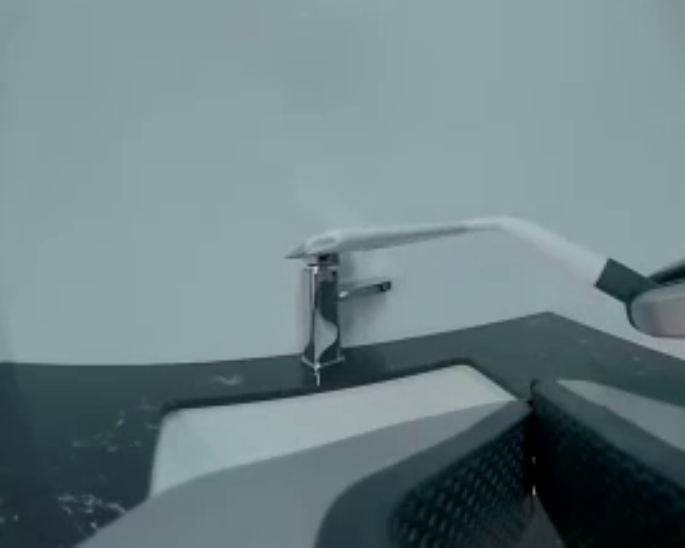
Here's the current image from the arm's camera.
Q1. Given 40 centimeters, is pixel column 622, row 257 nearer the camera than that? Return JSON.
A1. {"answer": false}

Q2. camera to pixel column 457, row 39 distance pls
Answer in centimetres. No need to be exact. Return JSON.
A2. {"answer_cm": 61}

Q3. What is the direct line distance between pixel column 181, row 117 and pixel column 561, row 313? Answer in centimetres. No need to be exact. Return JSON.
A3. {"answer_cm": 84}

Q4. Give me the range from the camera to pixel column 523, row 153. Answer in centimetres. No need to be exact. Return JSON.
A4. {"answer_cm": 69}

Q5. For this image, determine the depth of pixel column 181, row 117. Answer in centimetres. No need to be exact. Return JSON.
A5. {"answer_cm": 55}

